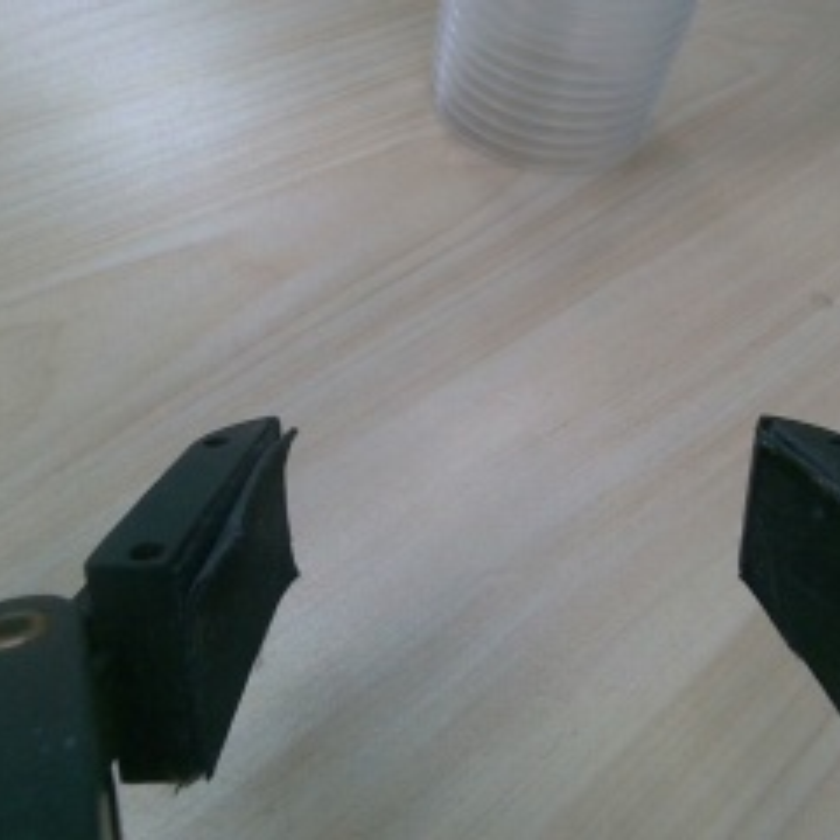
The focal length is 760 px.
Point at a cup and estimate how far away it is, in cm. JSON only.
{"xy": [551, 64], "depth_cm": 20.0}
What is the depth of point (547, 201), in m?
0.22
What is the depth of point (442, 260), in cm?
20.1
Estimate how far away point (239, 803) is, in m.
0.13
